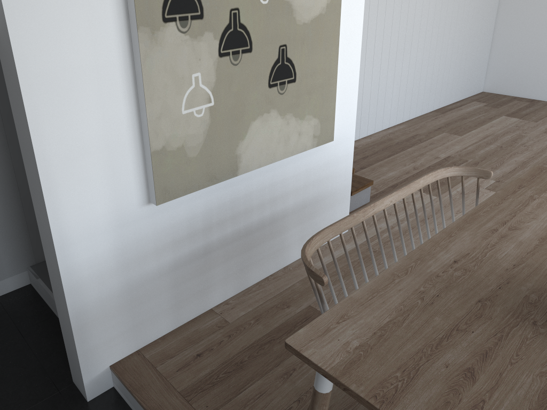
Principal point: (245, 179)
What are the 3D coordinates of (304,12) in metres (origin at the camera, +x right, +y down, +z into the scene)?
(0.30, -0.88, 2.48)

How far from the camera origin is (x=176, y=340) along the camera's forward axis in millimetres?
2509

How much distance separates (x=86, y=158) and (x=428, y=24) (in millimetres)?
5074

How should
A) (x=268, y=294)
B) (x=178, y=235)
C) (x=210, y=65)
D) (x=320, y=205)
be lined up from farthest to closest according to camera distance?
1. (x=320, y=205)
2. (x=268, y=294)
3. (x=178, y=235)
4. (x=210, y=65)

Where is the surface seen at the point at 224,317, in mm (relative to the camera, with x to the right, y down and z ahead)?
(-123, 780, 2662)

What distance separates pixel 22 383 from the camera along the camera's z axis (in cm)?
245

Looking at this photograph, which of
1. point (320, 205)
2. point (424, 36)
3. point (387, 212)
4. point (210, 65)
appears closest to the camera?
point (210, 65)

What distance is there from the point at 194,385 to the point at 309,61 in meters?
1.78

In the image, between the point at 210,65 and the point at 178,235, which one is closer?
the point at 210,65

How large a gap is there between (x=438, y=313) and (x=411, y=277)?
0.20 meters

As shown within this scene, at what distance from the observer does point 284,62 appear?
8.16 feet

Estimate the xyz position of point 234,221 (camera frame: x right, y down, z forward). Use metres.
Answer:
(-0.06, 0.24, 2.67)

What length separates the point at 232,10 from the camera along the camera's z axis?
2162mm

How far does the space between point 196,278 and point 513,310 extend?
1560mm

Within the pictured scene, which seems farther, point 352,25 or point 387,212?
point 387,212

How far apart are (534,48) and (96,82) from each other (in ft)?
22.5

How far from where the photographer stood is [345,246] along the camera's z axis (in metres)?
2.01

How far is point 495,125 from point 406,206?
4252 millimetres

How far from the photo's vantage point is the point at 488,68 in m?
7.23

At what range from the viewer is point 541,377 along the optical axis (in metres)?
1.28

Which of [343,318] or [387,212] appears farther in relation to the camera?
[387,212]

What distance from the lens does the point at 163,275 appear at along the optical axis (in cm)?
242

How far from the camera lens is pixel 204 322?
2.63m
